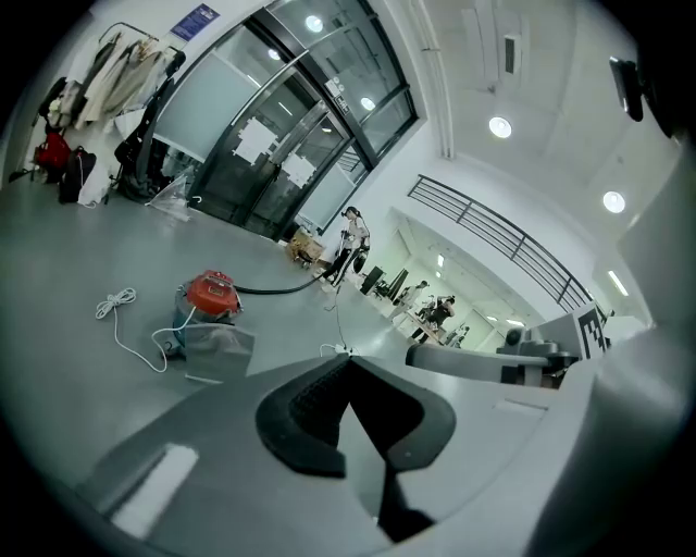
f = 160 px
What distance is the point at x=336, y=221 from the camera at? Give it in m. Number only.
3.70

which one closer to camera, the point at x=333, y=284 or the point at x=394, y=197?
point at x=333, y=284

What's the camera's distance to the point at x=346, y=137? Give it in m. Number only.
2.54

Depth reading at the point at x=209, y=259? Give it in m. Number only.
1.31

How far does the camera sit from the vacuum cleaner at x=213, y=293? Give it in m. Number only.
0.57

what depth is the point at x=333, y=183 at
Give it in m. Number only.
3.15

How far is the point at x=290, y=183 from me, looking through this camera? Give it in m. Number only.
2.55

